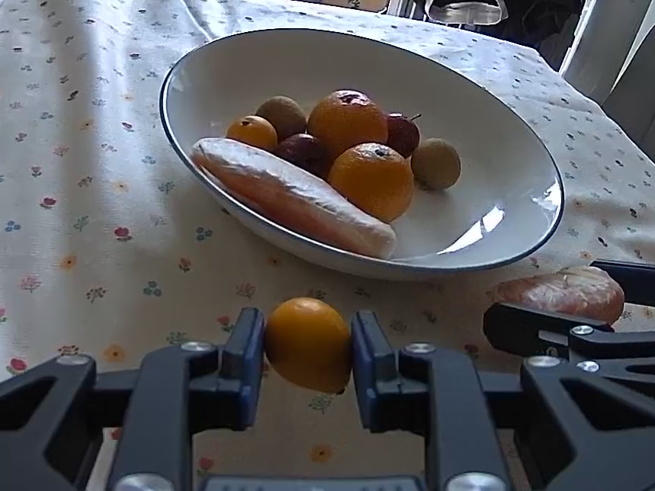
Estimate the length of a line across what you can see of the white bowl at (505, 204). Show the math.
Physical size ≈ 19.5 cm
Edge pixels: (161, 93), (558, 220)
Apparent size = √((558 − 161)² + (220 − 93)²) = 417 px
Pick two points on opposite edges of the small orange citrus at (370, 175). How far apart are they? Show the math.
Physical size ≈ 3.9 cm
Edge pixels: (341, 155), (410, 202)
Apparent size = √((410 − 341)² + (202 − 155)²) = 83 px
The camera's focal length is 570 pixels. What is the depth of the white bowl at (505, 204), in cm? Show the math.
Distance = focal length × physical size / apparent size = 570 × 19.5 / 417 = 26.7 cm
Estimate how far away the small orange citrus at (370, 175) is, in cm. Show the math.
Distance = focal length × physical size / apparent size = 570 × 3.9 / 83 = 26.8 cm
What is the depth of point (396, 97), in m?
0.347
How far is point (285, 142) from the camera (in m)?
0.269
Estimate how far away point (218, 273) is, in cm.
22.8
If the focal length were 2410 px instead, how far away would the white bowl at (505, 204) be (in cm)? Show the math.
Distance = focal length × physical size / apparent size = 2410 × 19.5 / 417 = 112.7 cm
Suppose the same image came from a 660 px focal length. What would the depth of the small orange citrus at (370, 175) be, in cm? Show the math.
Distance = focal length × physical size / apparent size = 660 × 3.9 / 83 = 31.0 cm
